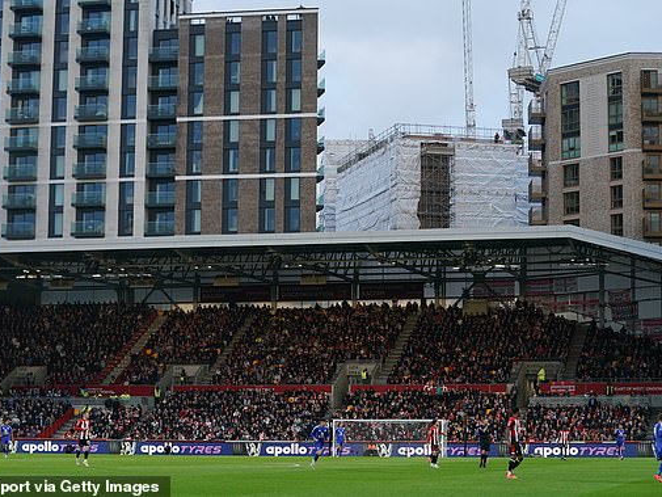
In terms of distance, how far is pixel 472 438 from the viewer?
69.4 metres

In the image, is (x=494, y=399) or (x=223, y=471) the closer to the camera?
(x=223, y=471)

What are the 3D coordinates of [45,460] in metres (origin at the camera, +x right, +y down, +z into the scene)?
(-13.18, 9.79, 57.63)

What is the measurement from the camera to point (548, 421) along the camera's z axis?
69772 mm

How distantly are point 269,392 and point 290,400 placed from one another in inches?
88.1

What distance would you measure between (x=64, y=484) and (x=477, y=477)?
62.7 ft

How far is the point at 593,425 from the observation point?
69.0 metres

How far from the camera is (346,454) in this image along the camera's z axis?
6844 centimetres

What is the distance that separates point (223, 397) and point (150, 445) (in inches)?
345

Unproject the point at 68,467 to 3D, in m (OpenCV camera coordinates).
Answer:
(-10.41, 8.69, 49.62)

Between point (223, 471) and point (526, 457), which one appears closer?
point (223, 471)

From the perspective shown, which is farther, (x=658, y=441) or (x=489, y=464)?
(x=489, y=464)

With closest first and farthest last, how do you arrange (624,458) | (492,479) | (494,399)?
(492,479)
(624,458)
(494,399)

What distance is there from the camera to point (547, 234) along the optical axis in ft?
243

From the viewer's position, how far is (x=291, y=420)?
2933 inches

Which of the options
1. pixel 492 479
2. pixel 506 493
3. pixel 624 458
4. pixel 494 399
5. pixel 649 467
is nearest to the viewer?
pixel 506 493

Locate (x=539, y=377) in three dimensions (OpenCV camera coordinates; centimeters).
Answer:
(1280, 789, 7696)

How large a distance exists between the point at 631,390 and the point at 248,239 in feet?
81.4

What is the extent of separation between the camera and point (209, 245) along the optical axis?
78.0 m

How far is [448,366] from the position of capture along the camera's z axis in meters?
79.8

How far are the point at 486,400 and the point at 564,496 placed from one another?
40861 mm

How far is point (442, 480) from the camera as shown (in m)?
40.2

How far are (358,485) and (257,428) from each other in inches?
1455
